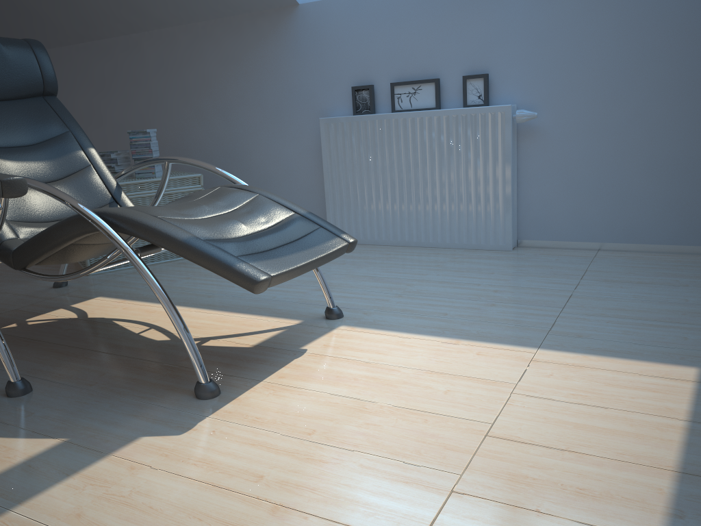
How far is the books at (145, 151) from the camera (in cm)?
377.9
